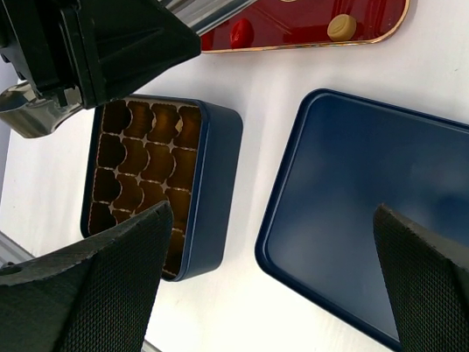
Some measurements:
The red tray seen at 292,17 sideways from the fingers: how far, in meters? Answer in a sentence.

The left-right offset of the red tray seen at 292,17 with respect to the end effector is 0.017 m right.

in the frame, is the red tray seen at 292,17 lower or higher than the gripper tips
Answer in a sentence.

In the frame, the red tray seen at 292,17 appears higher than the gripper tips.

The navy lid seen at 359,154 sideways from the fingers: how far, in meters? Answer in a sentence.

The left-right offset of the navy lid seen at 359,154 with respect to the end effector is 0.074 m right.

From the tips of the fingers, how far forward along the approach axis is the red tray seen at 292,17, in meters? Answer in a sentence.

The approach-axis offset between the TCP and the red tray seen at 292,17 is 0.253 m.

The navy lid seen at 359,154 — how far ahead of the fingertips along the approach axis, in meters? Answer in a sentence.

In the gripper's forward direction, the gap from the tips to the navy lid seen at 359,154 measures 0.122 m.

